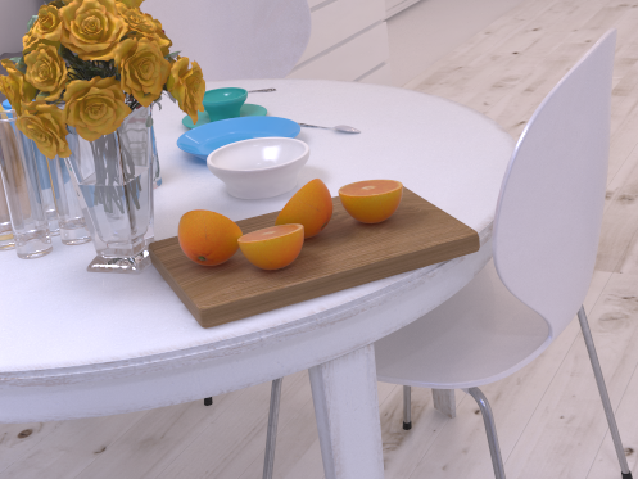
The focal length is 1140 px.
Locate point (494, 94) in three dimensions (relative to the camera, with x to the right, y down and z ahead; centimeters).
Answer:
(65, -54, 419)

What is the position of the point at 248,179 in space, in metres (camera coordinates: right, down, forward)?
(-0.10, -0.08, 1.57)

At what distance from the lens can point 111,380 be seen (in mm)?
1239

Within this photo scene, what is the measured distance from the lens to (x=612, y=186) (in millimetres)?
3206

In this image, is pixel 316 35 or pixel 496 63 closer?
pixel 316 35

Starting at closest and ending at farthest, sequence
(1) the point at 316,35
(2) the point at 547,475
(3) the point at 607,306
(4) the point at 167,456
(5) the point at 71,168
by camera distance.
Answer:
(5) the point at 71,168 < (2) the point at 547,475 < (4) the point at 167,456 < (3) the point at 607,306 < (1) the point at 316,35

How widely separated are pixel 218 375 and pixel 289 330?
0.09 metres

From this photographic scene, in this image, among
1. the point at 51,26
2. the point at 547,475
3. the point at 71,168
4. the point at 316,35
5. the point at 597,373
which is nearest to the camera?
the point at 51,26

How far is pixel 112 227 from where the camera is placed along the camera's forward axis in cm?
140

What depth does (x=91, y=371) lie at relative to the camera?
1.20 meters

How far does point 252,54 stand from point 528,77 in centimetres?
198

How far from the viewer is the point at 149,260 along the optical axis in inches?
56.1

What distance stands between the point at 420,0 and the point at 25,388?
5.10 meters

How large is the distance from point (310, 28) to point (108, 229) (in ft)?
4.38

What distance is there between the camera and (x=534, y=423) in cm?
214

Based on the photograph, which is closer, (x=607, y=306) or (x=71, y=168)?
(x=71, y=168)

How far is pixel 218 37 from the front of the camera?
8.55ft

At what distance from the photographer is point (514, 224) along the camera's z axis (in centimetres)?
135

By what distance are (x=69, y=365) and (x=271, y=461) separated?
19.1 inches

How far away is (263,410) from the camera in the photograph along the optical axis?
230 centimetres

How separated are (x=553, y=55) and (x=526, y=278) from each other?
3382mm

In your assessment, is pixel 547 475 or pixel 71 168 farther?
pixel 547 475

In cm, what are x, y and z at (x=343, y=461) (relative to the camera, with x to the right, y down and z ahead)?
(3, 26, 137)
